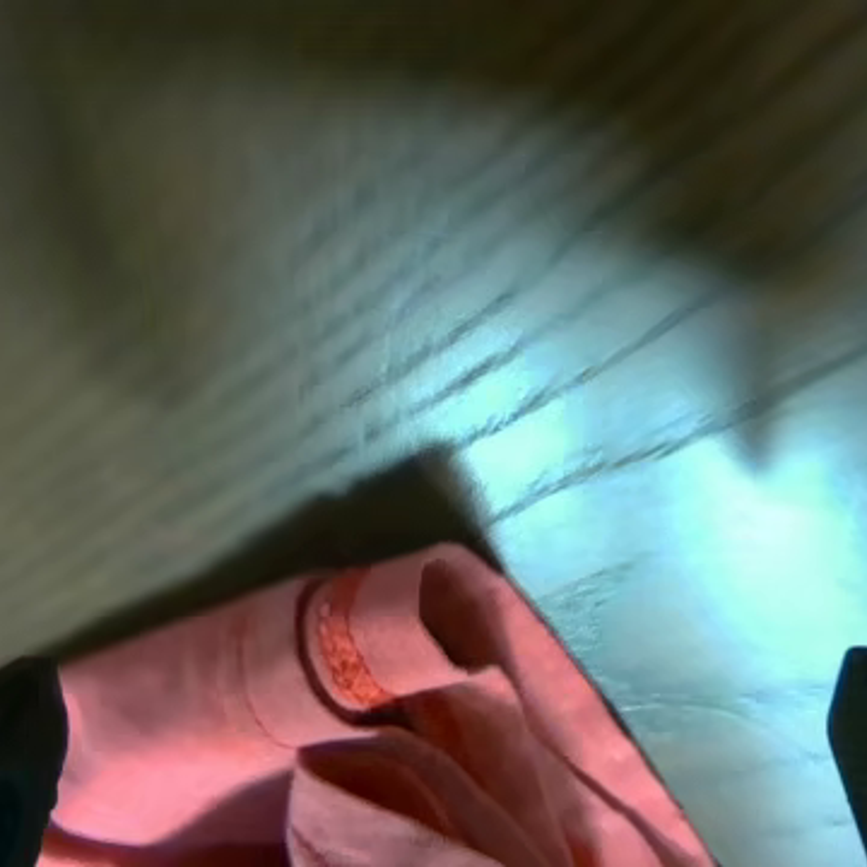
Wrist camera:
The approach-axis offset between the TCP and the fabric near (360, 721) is 20mm.
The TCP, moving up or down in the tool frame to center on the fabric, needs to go 21mm down.
